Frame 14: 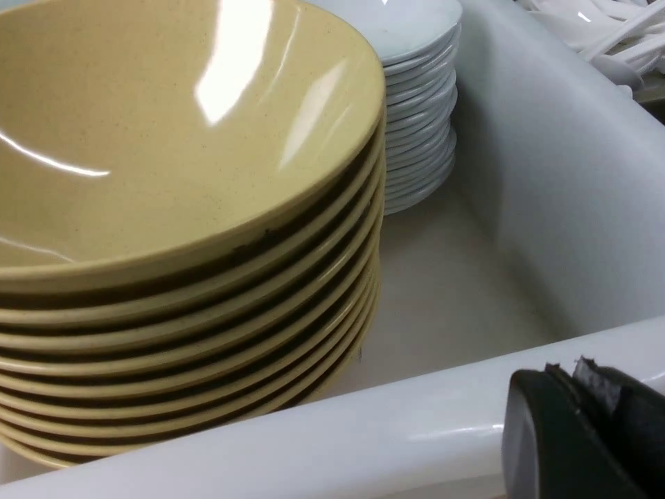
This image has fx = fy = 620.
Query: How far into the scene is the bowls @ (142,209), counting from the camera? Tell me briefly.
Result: I'd estimate 32.2 centimetres.
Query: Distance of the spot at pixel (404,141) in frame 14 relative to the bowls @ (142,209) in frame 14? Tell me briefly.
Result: ~17.2 centimetres
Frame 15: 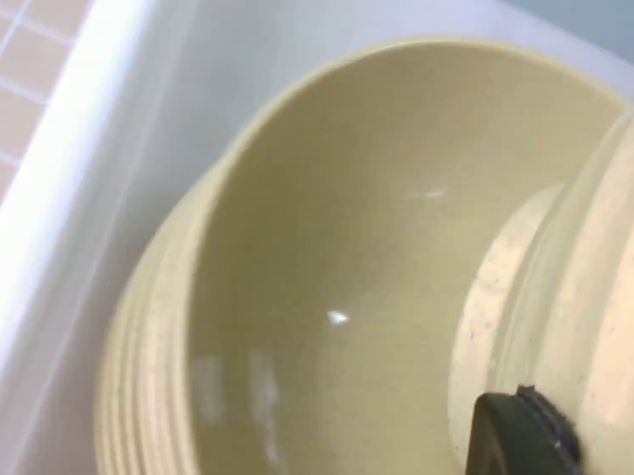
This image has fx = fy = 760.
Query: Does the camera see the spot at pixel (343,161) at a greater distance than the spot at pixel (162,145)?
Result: no
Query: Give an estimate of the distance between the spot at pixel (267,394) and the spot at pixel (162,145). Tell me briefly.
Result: Estimated: 20.2 centimetres.
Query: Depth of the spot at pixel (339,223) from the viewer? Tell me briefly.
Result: Close to 26.7 centimetres.
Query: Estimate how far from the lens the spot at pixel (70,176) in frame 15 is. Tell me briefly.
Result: It's 24.8 centimetres away.
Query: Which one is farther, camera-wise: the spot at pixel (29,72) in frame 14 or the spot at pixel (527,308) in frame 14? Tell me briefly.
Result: The spot at pixel (527,308) in frame 14, by depth.
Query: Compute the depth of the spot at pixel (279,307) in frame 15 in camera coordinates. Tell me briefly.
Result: Looks like 26.5 centimetres.
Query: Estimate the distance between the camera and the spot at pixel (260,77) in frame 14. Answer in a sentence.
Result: The spot at pixel (260,77) in frame 14 sits about 32.5 centimetres away.
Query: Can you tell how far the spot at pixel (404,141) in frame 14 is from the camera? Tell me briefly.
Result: Approximately 40.2 centimetres.
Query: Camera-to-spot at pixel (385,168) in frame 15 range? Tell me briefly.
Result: Roughly 26.3 centimetres.
